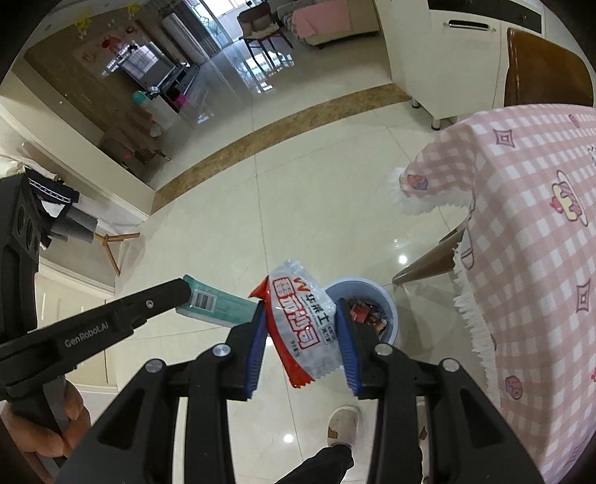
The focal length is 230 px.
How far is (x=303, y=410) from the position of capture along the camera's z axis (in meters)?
0.725

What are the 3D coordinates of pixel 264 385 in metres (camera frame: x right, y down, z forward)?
(-0.147, 0.556, 0.813)

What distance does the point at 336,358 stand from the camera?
0.360ft

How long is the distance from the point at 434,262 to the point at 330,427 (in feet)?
2.168

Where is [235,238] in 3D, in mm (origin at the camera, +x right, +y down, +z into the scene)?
(-325, -52, 1132)

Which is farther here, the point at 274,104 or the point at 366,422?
the point at 274,104

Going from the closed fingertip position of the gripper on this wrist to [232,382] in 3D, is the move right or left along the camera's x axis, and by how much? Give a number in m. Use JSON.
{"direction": "left", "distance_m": 0.023}

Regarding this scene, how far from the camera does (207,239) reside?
47.75 inches

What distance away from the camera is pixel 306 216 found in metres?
1.031

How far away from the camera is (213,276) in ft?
3.614

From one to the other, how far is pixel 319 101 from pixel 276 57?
1569 mm

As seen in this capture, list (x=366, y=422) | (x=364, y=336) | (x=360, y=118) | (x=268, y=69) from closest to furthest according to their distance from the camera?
1. (x=364, y=336)
2. (x=366, y=422)
3. (x=360, y=118)
4. (x=268, y=69)

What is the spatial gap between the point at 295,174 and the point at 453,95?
94.0 cm

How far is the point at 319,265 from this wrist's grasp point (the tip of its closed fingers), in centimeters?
79.9

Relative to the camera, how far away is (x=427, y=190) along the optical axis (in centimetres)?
26.9

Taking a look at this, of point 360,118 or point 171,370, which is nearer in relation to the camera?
point 171,370

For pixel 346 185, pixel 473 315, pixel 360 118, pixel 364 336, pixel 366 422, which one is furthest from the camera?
pixel 360 118

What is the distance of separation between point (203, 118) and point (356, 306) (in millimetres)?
2315

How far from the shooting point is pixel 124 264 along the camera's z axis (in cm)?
156.3

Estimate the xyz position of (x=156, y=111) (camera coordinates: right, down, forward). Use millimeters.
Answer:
(-1777, -1699, 2043)

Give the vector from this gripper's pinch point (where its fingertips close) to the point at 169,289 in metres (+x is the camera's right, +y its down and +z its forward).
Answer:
(-0.089, -0.009, 0.006)

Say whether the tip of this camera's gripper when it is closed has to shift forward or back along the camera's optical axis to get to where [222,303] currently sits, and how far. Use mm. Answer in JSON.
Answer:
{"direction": "forward", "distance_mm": 44}

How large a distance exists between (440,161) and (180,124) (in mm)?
2901

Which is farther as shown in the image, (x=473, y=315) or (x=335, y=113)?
(x=335, y=113)

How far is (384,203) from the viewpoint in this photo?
91.8 centimetres

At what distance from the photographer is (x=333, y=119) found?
1224 mm

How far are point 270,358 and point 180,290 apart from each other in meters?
0.816
